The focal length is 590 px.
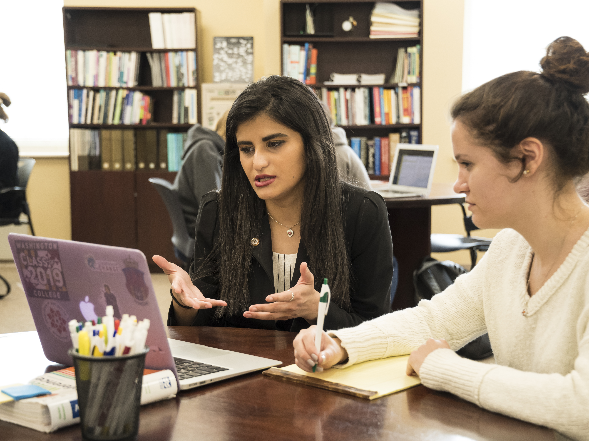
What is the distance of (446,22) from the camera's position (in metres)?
4.68

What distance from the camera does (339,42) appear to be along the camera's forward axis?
477 cm

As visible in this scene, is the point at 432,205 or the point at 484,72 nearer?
the point at 432,205

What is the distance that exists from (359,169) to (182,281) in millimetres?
1826

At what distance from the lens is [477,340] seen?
1641 mm

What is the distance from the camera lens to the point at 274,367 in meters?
0.99

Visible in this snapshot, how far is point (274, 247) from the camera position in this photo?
1.54 metres

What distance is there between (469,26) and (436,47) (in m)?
0.40

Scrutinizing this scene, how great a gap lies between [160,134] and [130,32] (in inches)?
39.1

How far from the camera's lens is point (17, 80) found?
17.6 ft

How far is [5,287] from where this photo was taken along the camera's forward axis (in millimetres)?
4586

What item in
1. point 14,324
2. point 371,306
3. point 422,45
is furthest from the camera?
point 422,45

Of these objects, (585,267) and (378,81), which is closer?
(585,267)

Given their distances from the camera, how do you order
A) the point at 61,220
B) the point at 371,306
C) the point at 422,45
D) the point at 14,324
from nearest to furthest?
the point at 371,306 < the point at 14,324 < the point at 422,45 < the point at 61,220

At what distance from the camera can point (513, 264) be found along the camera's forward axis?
1.05 meters

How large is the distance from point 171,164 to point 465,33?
2618mm

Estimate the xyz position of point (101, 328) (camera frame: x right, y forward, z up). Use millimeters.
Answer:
(-221, 677, -124)

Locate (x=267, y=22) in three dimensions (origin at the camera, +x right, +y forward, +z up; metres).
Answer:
(-0.21, 4.58, 1.53)

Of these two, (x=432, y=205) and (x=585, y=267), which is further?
(x=432, y=205)

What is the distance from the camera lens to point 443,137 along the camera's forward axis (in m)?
4.79

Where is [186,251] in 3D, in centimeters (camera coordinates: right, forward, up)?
(-54, 298, -16)

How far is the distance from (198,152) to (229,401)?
2.35 m

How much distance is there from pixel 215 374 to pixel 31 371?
12.5 inches
